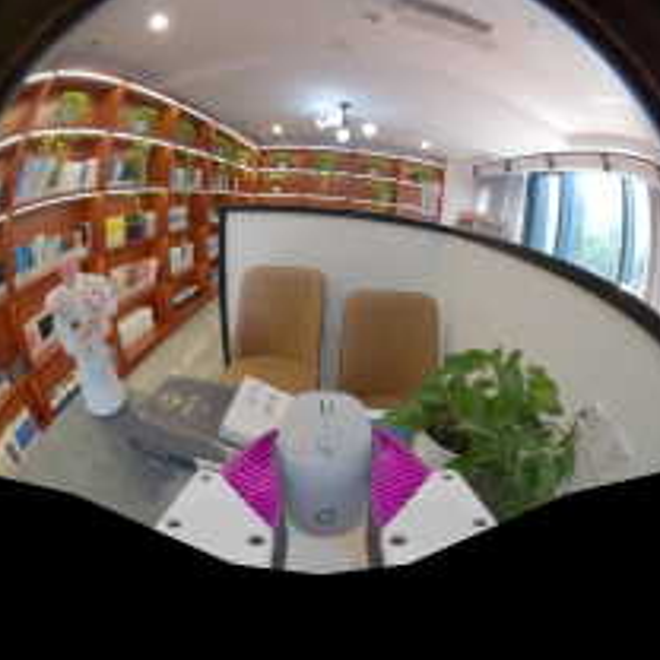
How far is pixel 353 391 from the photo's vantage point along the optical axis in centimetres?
103.8

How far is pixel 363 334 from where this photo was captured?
1021mm

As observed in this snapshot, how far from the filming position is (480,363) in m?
0.40

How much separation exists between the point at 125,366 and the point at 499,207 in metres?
4.66

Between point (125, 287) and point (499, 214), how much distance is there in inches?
174.47

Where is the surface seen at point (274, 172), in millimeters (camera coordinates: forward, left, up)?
(3988, 900, 2584)

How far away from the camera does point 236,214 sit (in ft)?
4.15

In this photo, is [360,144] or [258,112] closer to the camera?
[258,112]

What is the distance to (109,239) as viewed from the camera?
1429mm

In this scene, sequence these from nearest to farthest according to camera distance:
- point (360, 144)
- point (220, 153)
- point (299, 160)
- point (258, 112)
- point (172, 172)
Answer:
point (172, 172)
point (258, 112)
point (220, 153)
point (360, 144)
point (299, 160)

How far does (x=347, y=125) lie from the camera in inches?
80.12

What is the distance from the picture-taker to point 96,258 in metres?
1.31

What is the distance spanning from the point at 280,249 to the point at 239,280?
28.3cm

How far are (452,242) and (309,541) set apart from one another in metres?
1.26

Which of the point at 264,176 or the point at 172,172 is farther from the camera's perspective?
the point at 264,176

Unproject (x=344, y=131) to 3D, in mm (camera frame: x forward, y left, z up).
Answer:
(2230, -158, 1956)

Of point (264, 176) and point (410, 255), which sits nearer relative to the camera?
point (410, 255)

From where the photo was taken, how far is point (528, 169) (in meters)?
2.10

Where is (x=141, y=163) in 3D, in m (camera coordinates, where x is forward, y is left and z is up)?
(1.455, 1.451, 1.282)

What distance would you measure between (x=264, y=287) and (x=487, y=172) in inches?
148.21

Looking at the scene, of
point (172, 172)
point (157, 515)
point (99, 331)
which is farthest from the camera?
point (172, 172)

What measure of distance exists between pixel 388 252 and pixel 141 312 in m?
2.08

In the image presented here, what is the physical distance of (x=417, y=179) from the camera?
3870mm
